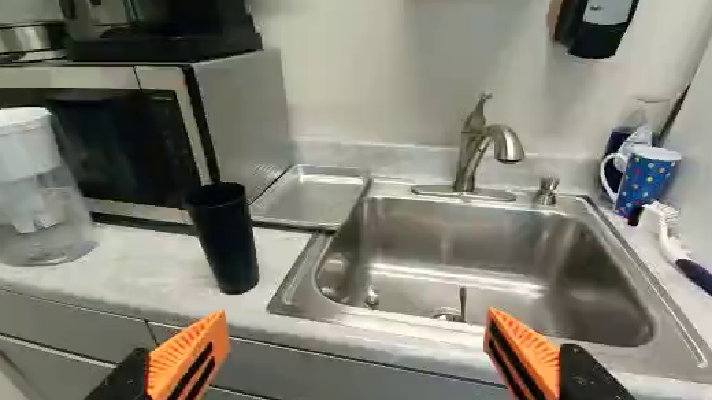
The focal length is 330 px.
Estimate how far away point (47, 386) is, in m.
0.839
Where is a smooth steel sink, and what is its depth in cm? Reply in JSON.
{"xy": [478, 260], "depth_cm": 86.8}
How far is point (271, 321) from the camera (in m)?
0.500
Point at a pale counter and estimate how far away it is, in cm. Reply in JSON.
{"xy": [151, 284], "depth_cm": 56.9}
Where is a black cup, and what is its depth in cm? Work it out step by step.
Pixel: (225, 245)
Endpoints: (212, 186), (239, 293)
Apparent span = sqrt((239 - 212)**2 + (293 - 186)**2) = 110 px
Real span ~ 17.9 cm
Depth = focal length * real span / apparent span = 330 * 17.9 / 110 = 53.7 cm
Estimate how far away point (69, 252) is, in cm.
62.0
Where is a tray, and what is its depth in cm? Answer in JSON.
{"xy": [311, 197], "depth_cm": 83.7}
